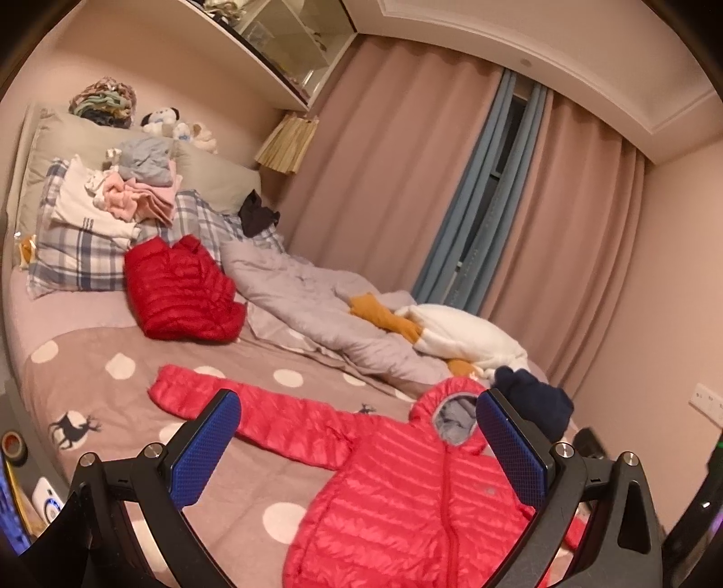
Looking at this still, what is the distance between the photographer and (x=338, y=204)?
1539 mm

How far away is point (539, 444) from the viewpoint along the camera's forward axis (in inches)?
2.74

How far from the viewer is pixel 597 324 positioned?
3.957ft

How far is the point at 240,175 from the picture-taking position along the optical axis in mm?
1249

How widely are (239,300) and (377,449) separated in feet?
2.056

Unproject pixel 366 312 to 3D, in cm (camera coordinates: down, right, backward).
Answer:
(0.5, 2.3, -99.6)

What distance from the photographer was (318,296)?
1.053m

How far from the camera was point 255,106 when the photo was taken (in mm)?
1257

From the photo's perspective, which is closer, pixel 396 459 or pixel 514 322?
pixel 396 459

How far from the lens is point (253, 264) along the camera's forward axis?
3.139 feet

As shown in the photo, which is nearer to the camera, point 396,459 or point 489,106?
point 396,459

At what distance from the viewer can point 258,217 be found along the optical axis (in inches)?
49.11

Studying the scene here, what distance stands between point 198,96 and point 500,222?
1.696m

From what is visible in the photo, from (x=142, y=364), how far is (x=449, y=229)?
1.417m

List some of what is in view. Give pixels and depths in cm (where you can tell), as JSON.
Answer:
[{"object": "grey duvet", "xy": [312, 307], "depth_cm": 91.3}, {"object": "polka-dot bedspread", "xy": [112, 367]}, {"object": "white plush toy", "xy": [464, 329], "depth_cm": 89.0}, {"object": "pink-red hooded puffer jacket", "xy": [407, 493], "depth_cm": 35.1}, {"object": "folded darker red puffer jacket", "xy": [181, 290], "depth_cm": 54.1}, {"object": "plaid pillows", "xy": [77, 253]}]

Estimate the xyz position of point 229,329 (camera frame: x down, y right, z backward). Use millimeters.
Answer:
(41, -296, -583)

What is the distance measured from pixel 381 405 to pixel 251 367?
11.95 inches

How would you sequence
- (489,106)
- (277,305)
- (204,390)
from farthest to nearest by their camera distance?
1. (489,106)
2. (277,305)
3. (204,390)
